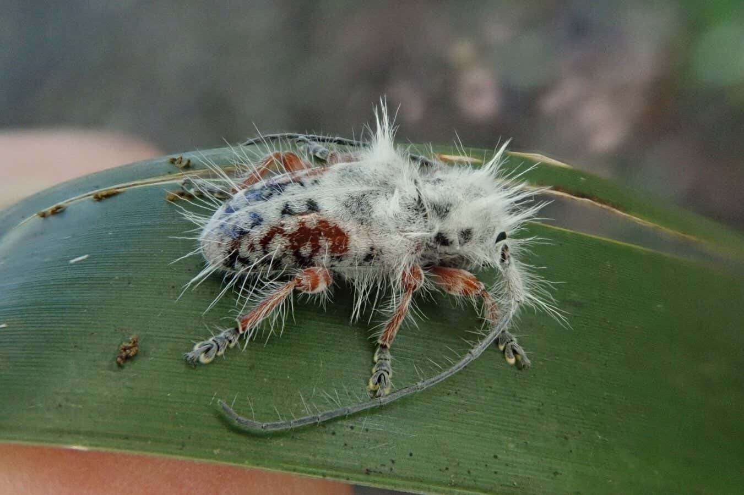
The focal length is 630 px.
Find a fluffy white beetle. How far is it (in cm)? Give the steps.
Position in the image: (367, 241)
Endpoints: (200, 236), (533, 238)
Apparent size = √((533 - 200)² + (238 - 236)²) = 333 px
Actual size ≈ 2.4 cm
Distance from the camera = focal length × actual size / apparent size = 630 × 2.4 / 333 = 4.5 cm
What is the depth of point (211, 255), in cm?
4.4
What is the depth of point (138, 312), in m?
0.042
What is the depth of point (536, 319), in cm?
4.6
